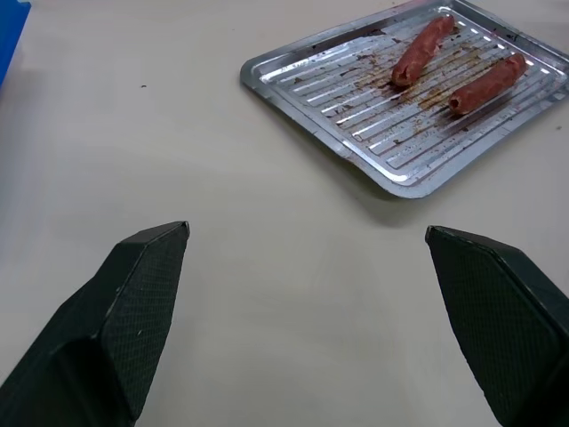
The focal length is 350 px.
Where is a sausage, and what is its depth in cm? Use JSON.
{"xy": [467, 98], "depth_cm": 21.3}
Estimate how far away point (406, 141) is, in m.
0.204
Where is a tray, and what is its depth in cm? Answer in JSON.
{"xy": [326, 79], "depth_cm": 23.5}
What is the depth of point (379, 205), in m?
0.175
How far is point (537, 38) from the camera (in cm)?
29.8
